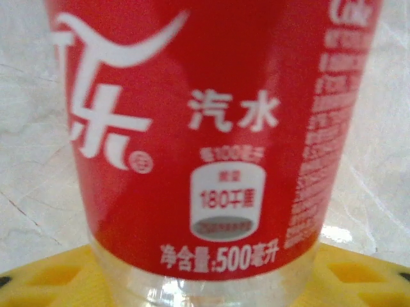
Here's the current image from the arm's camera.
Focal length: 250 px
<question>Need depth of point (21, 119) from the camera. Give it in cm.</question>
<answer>10.0</answer>
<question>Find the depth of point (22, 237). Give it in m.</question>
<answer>0.125</answer>
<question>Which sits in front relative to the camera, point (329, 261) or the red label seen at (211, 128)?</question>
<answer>red label seen at (211, 128)</answer>
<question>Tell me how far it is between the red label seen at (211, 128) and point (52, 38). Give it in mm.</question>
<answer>75</answer>
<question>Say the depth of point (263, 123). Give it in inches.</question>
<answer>2.0</answer>
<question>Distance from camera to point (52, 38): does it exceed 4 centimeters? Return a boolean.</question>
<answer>True</answer>
